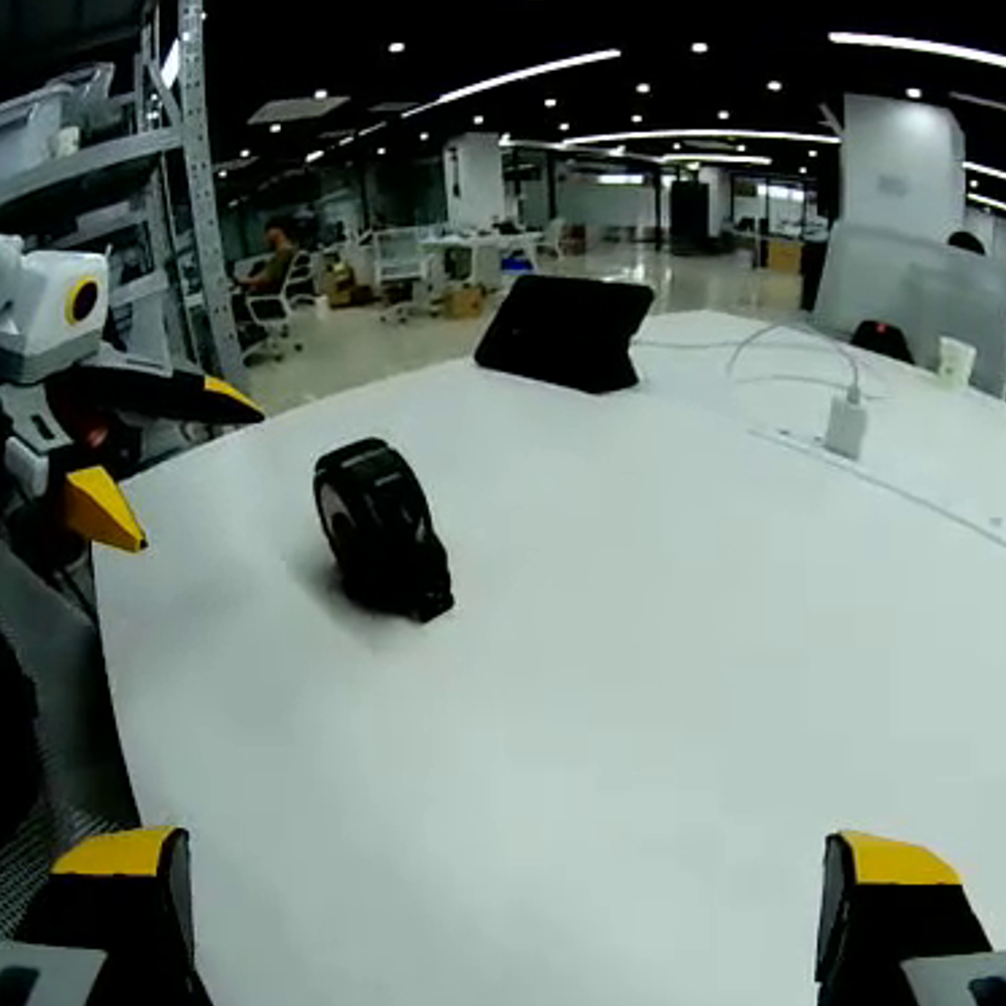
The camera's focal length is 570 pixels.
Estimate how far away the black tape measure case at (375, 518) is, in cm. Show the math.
Actual size ~ 10.6 cm
Edge pixels: (347, 445), (415, 618)
Apparent size = sqrt((415 - 347)**2 + (618 - 445)**2) = 186 px
Depth = focal length * actual size / apparent size = 570 * 10.6 / 186 = 32.5 cm
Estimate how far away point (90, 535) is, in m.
0.206
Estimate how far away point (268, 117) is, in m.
3.846
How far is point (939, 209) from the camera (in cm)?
310.1
